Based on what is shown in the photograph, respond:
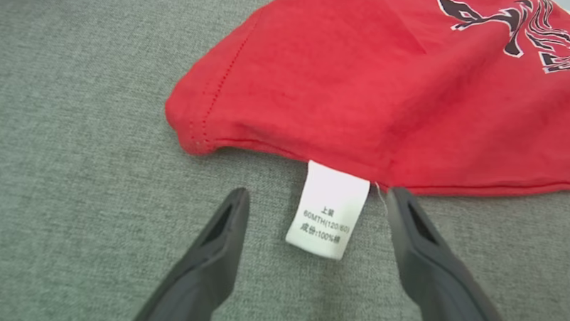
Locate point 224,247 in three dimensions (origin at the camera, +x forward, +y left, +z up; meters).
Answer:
(0.082, 0.014, -0.020)

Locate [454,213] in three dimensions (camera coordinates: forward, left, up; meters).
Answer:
(0.145, -0.073, -0.023)

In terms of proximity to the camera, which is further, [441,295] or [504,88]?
[504,88]

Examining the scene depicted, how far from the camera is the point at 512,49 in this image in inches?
8.84

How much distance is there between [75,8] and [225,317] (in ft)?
0.52

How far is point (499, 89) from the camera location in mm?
189

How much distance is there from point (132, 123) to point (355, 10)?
116 millimetres

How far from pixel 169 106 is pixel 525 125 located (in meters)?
0.17

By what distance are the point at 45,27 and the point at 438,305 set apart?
18.9cm

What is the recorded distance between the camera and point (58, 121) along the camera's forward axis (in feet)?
0.45

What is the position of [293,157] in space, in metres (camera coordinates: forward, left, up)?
(0.127, -0.003, 0.001)

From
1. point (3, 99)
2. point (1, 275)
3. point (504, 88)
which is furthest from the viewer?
point (504, 88)

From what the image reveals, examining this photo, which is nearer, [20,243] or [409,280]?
[409,280]

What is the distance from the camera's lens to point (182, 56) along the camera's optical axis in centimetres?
16.5

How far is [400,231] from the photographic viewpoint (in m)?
0.09

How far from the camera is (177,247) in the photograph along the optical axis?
122 mm

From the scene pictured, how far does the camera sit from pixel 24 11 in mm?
165

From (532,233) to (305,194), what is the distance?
11.2cm

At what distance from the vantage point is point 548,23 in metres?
0.29

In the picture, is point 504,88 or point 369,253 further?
point 504,88

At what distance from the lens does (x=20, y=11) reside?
0.16 meters

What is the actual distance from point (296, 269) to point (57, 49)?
13.7 centimetres

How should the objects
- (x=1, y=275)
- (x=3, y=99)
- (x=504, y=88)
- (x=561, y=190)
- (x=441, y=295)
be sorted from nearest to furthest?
(x=441, y=295), (x=1, y=275), (x=3, y=99), (x=561, y=190), (x=504, y=88)
